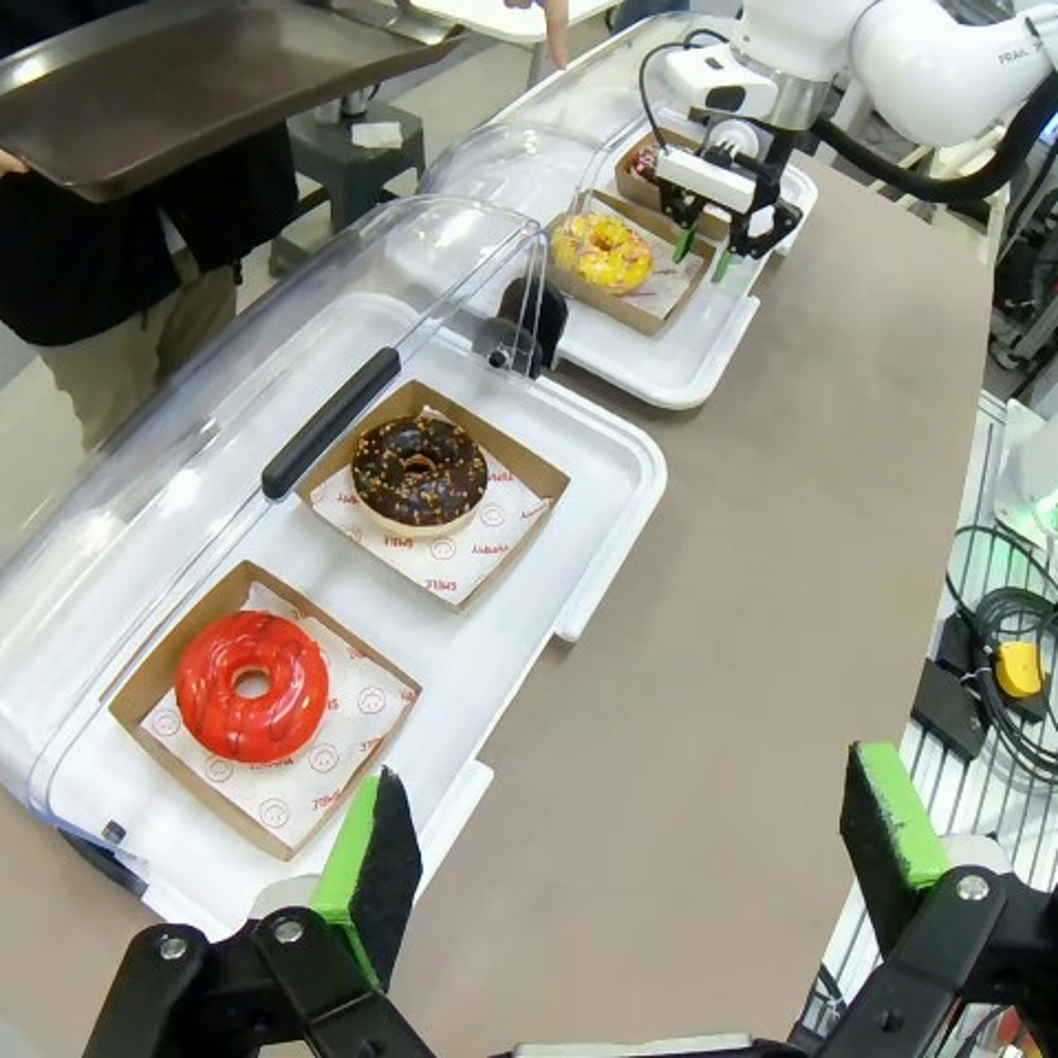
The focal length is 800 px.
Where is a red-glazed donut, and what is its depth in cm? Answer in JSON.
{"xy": [241, 728], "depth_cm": 41.8}
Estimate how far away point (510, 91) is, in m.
2.506
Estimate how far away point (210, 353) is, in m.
0.406
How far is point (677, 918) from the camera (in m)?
0.450
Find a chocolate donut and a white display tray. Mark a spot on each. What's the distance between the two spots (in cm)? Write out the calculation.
Chocolate donut: pixel (417, 468), depth ≈ 52.9 cm
White display tray: pixel (466, 660), depth ≈ 50.0 cm
Offset across the image ≈ 12.9 cm
Depth offset = 52.9 − 50.0 = 2.9 cm
Straight-line distance = √(offset across the image² + depth offset²) = √(12.9² + 2.9²) = 13.2 cm
